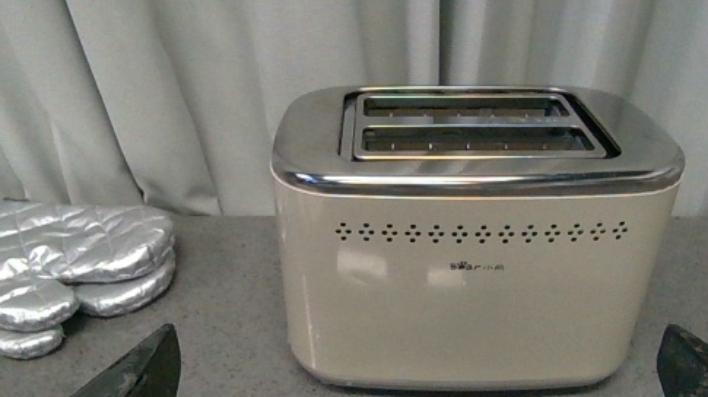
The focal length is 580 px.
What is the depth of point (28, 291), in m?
0.473
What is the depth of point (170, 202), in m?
0.623
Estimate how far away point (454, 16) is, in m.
0.533
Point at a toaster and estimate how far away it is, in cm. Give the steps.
Pixel: (470, 231)
Endpoints: (279, 238), (660, 238)
Span in pixels = 660 − 279 = 381 px
Real span ≈ 23.0 cm
Depth = focal length × real span / span in pixels = 580 × 23.0 / 381 = 35.0 cm
